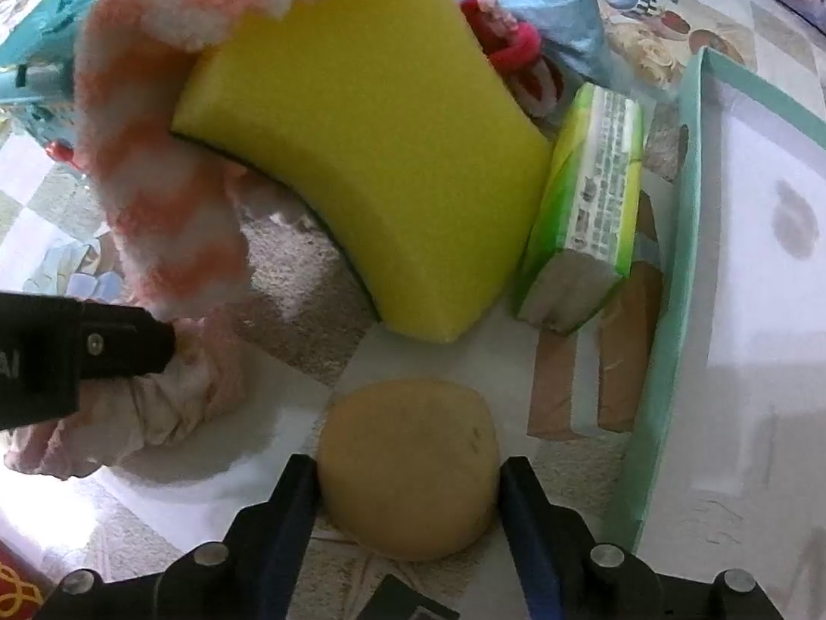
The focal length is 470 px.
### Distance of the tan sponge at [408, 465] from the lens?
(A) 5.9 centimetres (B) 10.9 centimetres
B

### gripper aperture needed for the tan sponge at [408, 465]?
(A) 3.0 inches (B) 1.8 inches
B

